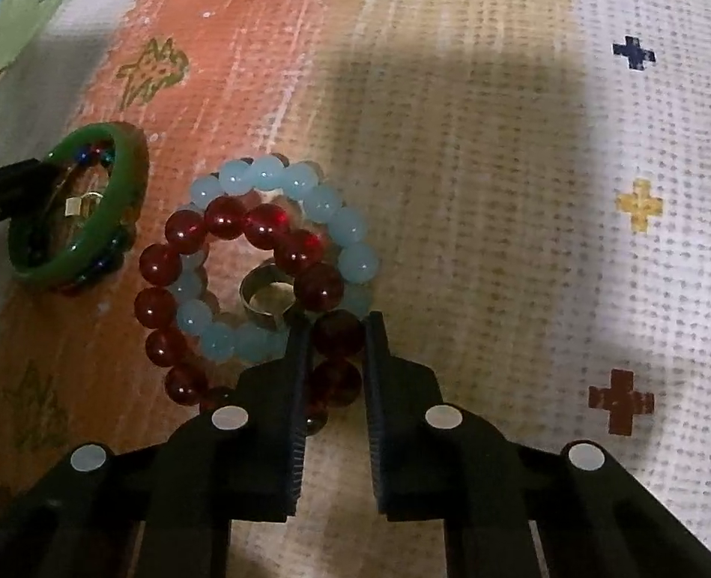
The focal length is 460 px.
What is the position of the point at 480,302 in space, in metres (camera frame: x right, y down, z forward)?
(0.034, 0.004, 0.123)

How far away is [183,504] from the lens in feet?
0.197

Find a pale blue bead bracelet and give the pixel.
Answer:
(270, 174)

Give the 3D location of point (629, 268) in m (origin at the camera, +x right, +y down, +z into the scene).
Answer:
(0.078, -0.003, 0.115)

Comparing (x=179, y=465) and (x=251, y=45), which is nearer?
(x=179, y=465)

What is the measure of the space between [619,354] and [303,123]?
12.2 cm

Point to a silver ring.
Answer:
[264, 294]

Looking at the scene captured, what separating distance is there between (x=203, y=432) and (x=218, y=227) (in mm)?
73

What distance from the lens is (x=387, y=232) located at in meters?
0.133

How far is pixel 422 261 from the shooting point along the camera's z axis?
12.9 cm

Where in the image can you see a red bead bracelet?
(225, 219)

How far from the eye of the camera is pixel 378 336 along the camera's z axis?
11.1 centimetres

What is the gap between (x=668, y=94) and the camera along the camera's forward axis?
119mm

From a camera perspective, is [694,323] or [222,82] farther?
[222,82]

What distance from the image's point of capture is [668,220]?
0.114 m

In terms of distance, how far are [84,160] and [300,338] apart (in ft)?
0.427

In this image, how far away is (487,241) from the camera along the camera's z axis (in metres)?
0.126

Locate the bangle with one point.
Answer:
(120, 188)

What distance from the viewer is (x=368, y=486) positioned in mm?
119

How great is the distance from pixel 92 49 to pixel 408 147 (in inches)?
6.85
